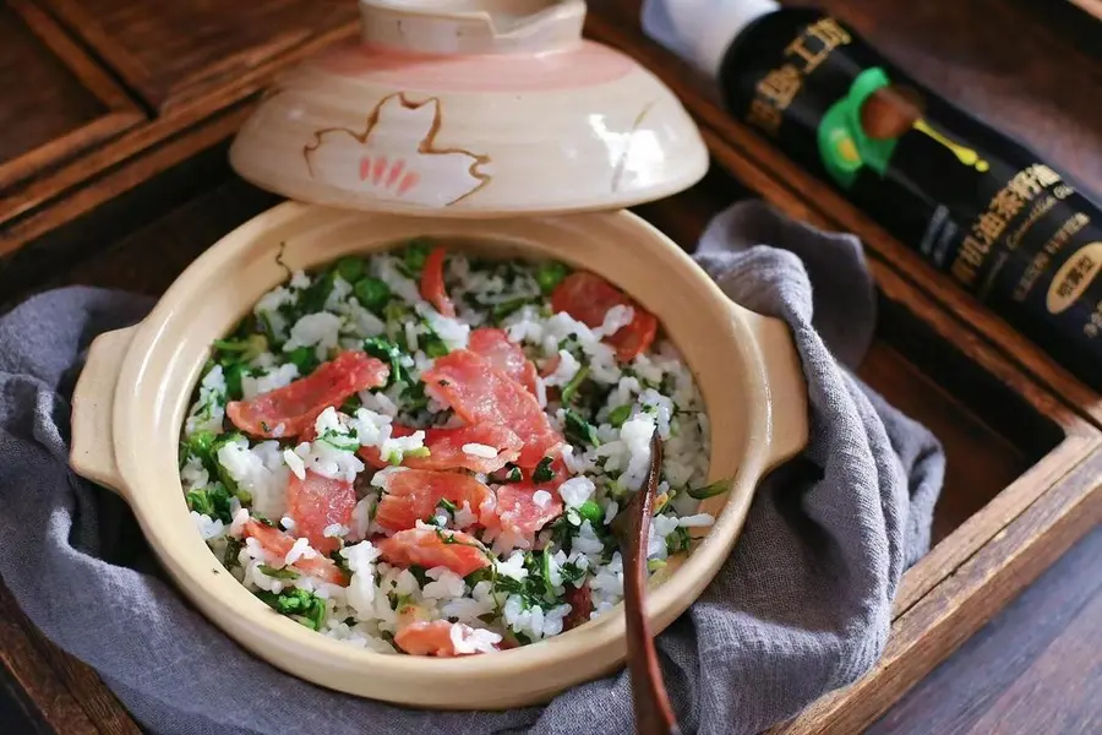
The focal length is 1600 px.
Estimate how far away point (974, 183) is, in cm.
55.5
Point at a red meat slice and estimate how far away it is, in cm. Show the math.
Location: (307, 396)
Opposite edges: (236, 426), (382, 363)
Apparent span = √((382 − 236)² + (426 − 363)²) = 159 px
Real span ≈ 5.0 cm
Depth = focal length × real span ÷ apparent span = 1600 × 5.0 ÷ 159 = 50.3 cm
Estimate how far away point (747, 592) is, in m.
0.465
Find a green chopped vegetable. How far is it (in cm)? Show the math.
Location: (298, 606)
Opposite edges: (257, 592), (325, 616)
Apparent span = √((325 − 257)² + (616 − 592)²) = 72 px
Real span ≈ 2.0 cm
Depth = focal length × real span ÷ apparent span = 1600 × 2.0 ÷ 72 = 44.4 cm
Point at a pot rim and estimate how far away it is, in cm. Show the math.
Location: (405, 667)
Opposite edges: (131, 505), (802, 441)
Apparent span = √((802 − 131)² + (505 − 441)²) = 674 px
Real span ≈ 18.9 cm
Depth = focal length × real span ÷ apparent span = 1600 × 18.9 ÷ 674 = 44.9 cm
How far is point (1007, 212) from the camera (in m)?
0.547
